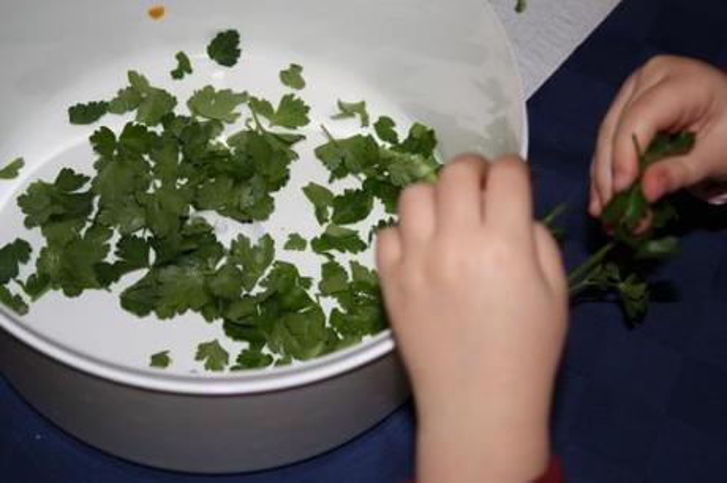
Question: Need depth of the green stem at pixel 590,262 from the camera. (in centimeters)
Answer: Close to 58.8 centimeters.

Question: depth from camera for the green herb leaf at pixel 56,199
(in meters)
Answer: It's 0.709 meters away.

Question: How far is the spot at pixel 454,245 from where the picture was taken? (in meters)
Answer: Estimated at 0.500 meters.

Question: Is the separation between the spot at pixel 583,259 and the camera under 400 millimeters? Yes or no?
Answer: no

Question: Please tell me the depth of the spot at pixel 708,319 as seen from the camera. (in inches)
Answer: About 27.9 inches from the camera.

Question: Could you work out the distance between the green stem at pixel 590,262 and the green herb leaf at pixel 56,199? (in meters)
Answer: 0.277 meters or so.

